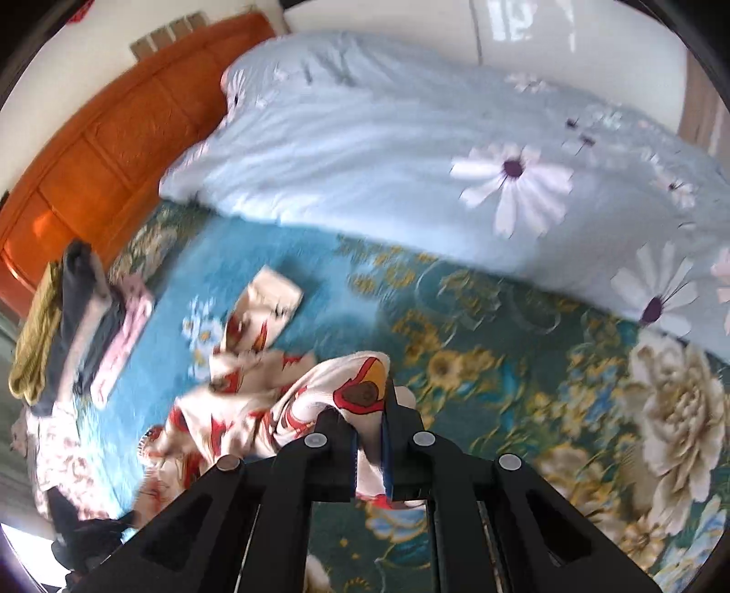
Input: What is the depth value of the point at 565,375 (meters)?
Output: 0.236 m.
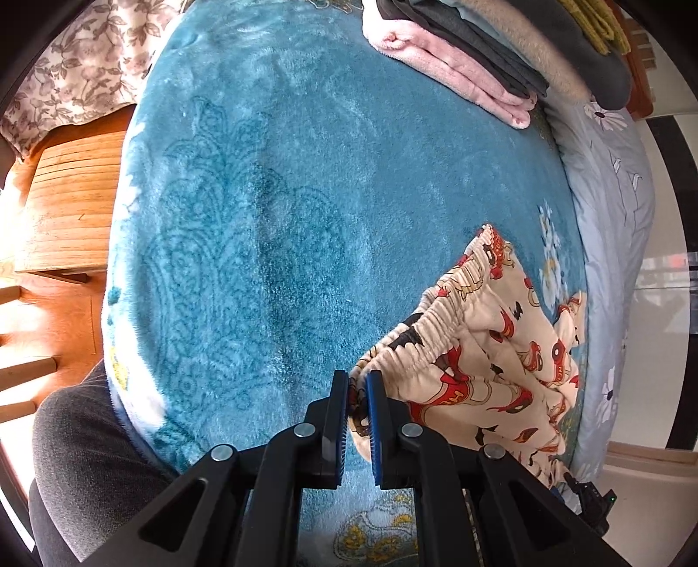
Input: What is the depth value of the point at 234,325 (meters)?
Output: 0.132 m.
